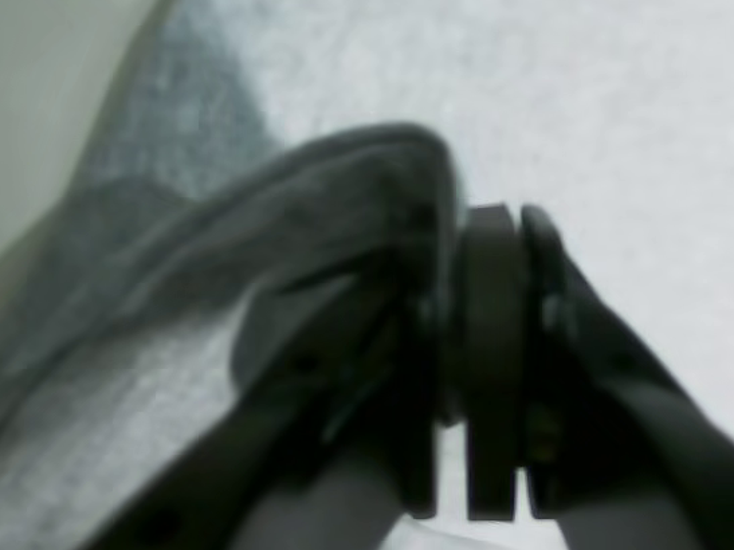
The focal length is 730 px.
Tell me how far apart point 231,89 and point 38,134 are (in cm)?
3.6

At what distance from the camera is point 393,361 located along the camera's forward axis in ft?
0.291

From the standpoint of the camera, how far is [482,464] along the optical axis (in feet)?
0.314

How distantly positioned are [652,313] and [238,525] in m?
0.163

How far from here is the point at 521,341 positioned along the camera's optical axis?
0.303 feet

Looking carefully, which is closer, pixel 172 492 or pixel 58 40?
pixel 172 492

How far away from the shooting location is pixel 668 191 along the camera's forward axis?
203 millimetres

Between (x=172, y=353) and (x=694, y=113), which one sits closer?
(x=172, y=353)

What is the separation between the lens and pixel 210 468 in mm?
72

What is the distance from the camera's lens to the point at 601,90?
19.4 cm

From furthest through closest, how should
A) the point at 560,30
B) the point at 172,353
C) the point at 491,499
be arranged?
the point at 560,30 → the point at 172,353 → the point at 491,499

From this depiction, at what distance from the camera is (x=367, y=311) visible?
9.3 cm

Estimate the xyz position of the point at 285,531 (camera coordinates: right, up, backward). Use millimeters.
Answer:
(-8, -25, -73)

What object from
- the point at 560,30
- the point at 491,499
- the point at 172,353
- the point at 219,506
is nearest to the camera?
the point at 219,506

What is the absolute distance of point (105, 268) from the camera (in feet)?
0.469

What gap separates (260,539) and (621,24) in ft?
0.589

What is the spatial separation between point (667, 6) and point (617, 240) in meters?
0.074

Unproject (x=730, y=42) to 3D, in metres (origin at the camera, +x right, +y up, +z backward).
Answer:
(0.115, 0.074, -0.216)

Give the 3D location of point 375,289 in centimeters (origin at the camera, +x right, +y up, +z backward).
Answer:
(0.1, -0.2, -9.8)

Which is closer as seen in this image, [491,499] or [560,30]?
[491,499]

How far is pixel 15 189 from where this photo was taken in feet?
0.455

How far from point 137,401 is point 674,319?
0.144 m

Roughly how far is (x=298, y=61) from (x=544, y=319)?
94mm
